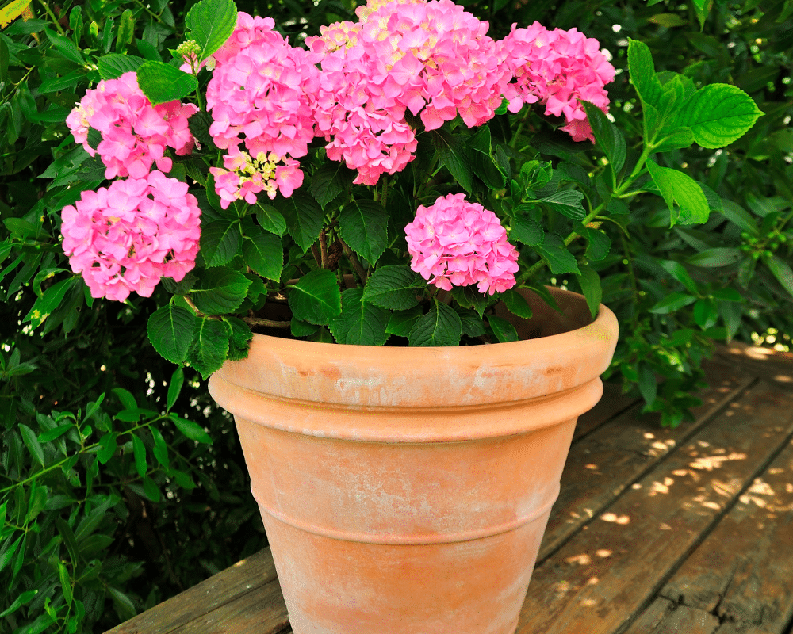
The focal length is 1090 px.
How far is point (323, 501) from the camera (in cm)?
116.4
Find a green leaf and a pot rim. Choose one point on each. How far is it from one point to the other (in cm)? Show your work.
Green leaf: pixel (719, 115), depth ≈ 108.0 cm
Pot rim: pixel (425, 369), depth ≈ 107.2 cm
Difference across the image ≈ 38.5 cm
Depth difference = 108.0 - 107.2 = 0.8 cm
Total distance = √(difference across the image² + depth difference²) = √(38.5² + 0.8²) = 38.5 cm
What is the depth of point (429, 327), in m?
1.141
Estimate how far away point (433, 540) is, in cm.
116.0
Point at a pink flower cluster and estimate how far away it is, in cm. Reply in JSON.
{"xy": [260, 110], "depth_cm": 102.7}
